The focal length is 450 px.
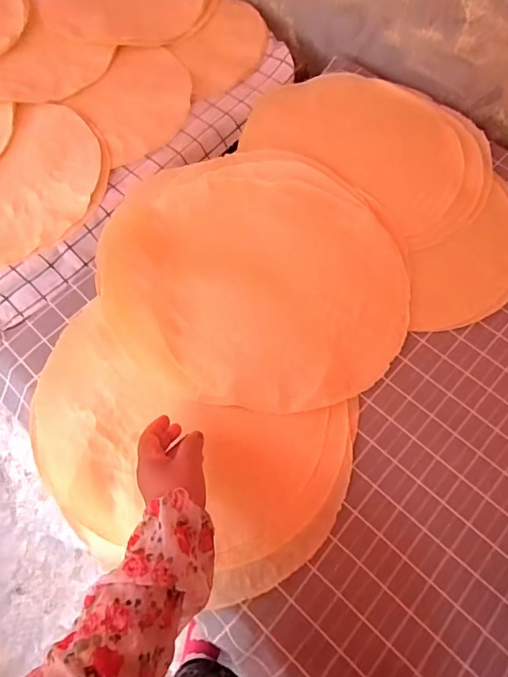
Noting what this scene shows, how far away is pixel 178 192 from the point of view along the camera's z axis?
2.235ft

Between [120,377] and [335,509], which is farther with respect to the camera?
[120,377]

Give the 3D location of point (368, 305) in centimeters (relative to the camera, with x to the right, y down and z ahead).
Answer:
(16.1, -4.7, 63.0)

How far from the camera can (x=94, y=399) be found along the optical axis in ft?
1.881

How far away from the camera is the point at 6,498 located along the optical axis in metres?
1.214

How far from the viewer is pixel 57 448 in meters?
0.539

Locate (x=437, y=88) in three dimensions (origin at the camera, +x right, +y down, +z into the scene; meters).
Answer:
(0.337, -0.459, 0.824)

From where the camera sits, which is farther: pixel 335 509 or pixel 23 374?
pixel 23 374

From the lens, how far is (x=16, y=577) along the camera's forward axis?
1.136m

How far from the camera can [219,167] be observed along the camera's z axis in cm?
69.7

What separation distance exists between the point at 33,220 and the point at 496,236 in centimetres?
71.7

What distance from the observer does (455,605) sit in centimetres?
48.7

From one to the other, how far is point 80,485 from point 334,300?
40.1 cm

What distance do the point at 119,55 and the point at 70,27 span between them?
0.138m

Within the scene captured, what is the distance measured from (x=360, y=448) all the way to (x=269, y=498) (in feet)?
0.415

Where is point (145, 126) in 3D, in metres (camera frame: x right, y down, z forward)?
(-0.192, -0.377, 0.798)

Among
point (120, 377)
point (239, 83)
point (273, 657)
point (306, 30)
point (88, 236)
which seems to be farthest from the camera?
point (306, 30)

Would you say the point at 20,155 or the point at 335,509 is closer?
the point at 335,509

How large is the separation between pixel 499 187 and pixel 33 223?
2.432 feet

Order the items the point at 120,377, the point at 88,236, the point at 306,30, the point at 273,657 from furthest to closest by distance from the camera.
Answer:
the point at 306,30, the point at 88,236, the point at 120,377, the point at 273,657

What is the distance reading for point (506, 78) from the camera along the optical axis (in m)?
0.740

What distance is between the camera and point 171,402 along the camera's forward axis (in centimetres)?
56.2

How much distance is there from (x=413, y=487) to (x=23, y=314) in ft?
1.962
